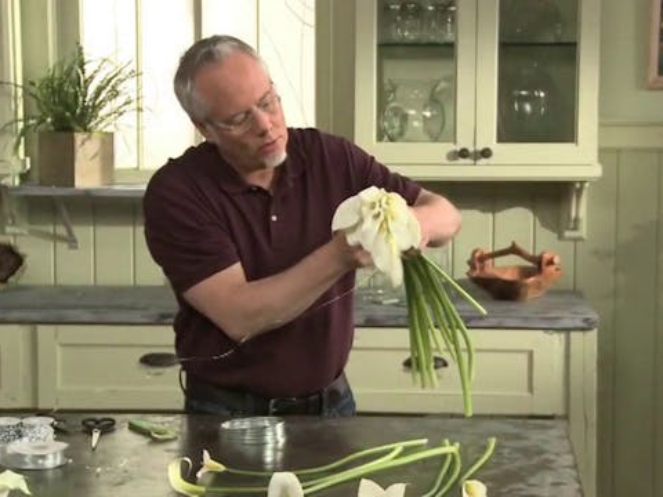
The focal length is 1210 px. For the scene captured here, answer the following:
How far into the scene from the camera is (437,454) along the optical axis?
188cm

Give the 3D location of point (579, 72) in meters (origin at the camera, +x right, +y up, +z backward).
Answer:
(0.72, 0.51, -3.51)

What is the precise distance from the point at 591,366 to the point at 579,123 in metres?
0.71

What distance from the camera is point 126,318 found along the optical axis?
3413 millimetres

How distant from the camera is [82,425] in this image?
2108 millimetres

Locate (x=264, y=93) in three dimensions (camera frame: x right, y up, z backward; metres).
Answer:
(-0.13, 0.29, -2.27)

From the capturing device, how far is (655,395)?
12.6ft

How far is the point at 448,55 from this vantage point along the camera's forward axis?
11.7 ft

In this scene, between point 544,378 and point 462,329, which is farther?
point 544,378

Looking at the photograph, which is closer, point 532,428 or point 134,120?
point 532,428

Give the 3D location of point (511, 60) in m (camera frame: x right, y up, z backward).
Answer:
(0.53, 0.56, -3.57)

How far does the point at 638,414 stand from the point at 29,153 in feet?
6.87

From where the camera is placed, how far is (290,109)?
3.85m

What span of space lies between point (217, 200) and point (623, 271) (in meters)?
1.88

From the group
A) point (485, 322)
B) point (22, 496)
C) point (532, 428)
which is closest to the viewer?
point (22, 496)

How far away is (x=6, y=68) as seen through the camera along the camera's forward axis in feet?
11.8

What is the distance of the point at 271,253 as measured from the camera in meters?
2.32

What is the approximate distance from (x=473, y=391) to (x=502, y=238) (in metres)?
0.66

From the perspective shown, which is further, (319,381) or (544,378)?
(544,378)

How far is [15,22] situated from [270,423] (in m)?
2.11

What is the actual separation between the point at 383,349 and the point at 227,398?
3.57 feet

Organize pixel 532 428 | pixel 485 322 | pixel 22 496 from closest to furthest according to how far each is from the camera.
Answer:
pixel 22 496, pixel 532 428, pixel 485 322

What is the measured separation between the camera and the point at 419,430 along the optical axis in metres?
2.07
